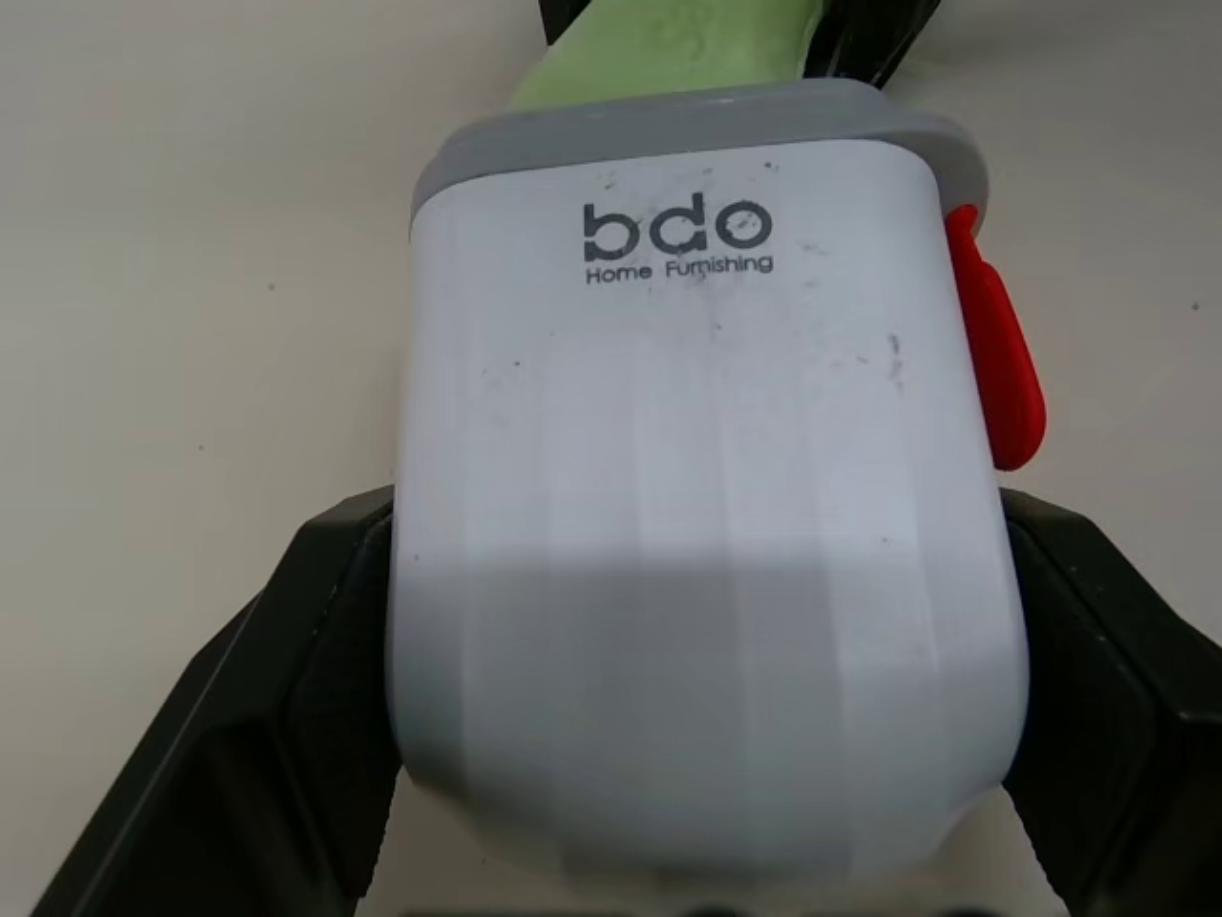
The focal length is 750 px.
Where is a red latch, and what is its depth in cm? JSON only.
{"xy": [997, 365], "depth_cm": 8.8}
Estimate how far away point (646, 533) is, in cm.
6.7
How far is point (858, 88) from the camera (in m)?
0.085
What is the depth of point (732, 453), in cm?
6.9
